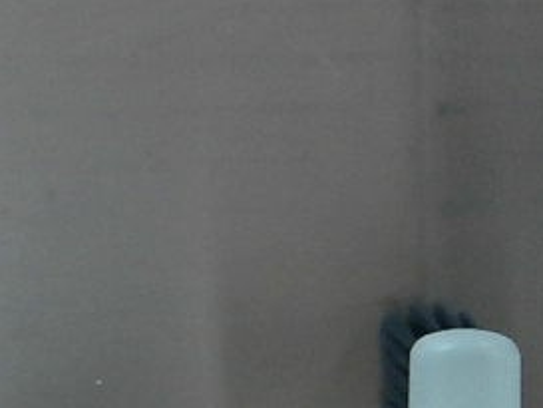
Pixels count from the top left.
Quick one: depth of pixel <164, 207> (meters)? 0.365 meters.
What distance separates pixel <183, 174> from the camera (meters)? 0.367 meters.
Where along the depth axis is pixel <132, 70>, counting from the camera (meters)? 0.365 meters.
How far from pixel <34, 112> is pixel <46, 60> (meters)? 0.021 meters.
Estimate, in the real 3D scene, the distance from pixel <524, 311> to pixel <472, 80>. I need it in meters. 0.096 meters.
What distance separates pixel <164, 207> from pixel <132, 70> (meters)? 0.056 meters.
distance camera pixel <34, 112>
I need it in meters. 0.359 meters.
